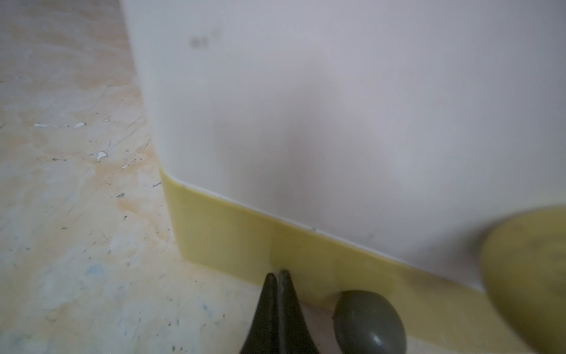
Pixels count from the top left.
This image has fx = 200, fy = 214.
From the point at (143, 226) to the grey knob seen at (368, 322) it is 0.131 meters.
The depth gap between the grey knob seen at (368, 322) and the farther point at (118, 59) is 0.131 meters.
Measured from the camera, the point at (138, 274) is 0.107 meters away.
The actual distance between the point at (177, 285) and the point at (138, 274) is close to 0.021 meters.
